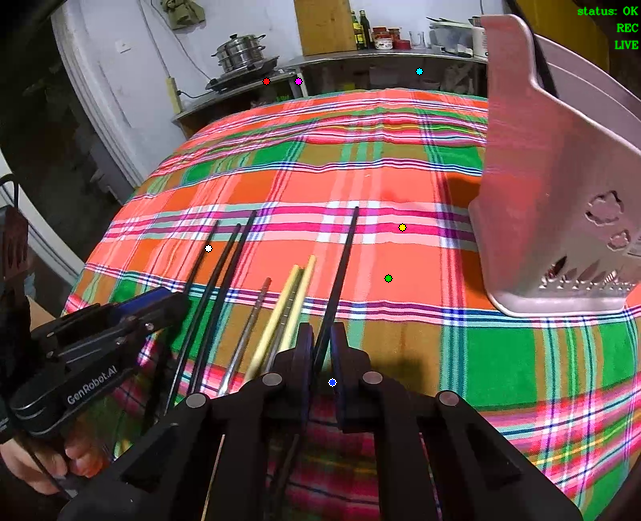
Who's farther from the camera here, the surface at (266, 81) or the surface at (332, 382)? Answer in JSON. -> {"answer": "surface at (266, 81)"}
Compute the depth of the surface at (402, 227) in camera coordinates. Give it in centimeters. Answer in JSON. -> {"answer_cm": 15.6}
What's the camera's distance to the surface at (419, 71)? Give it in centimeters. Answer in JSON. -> {"answer_cm": 95.3}
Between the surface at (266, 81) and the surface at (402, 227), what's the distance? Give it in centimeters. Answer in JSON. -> {"answer_cm": 111.2}
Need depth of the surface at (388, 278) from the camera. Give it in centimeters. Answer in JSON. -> {"answer_cm": 13.7}
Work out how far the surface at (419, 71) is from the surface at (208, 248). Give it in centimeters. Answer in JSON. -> {"answer_cm": 147.3}
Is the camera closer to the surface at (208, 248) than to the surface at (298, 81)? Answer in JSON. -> {"answer": true}
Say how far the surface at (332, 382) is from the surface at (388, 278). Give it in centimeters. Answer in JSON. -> {"answer_cm": 6.5}
